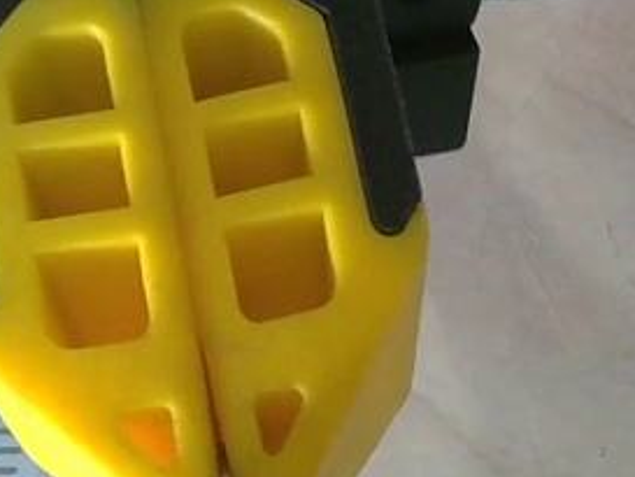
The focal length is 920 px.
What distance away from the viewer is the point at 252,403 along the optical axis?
0.089 meters

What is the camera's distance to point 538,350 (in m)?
0.482

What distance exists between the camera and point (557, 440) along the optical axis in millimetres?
447

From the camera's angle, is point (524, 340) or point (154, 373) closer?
point (154, 373)

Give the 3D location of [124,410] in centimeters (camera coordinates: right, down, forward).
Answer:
(-1.9, 1.7, 8.7)

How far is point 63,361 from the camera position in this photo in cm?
8.8

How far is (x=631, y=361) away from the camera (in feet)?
1.564

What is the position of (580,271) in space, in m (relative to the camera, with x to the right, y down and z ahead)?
(0.146, 0.018, 0.517)

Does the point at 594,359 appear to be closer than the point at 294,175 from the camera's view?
No

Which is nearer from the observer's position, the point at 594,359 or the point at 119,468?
the point at 119,468

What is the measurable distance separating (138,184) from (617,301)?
17.69 inches

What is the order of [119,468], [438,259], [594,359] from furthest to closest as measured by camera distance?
[438,259], [594,359], [119,468]

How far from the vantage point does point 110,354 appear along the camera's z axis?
88 millimetres

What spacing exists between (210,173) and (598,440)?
1.297 feet

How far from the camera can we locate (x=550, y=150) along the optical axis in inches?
22.96

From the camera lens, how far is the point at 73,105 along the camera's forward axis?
0.103m

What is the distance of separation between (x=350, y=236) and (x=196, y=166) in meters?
0.017

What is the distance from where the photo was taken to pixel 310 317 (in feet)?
0.297

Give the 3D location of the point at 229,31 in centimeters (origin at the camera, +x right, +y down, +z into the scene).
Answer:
(-1.0, -2.3, 10.1)

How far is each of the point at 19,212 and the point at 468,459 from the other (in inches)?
14.95

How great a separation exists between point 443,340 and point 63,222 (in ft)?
1.341

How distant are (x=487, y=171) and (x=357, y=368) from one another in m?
0.494

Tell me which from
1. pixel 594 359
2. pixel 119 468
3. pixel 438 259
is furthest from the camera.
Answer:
pixel 438 259
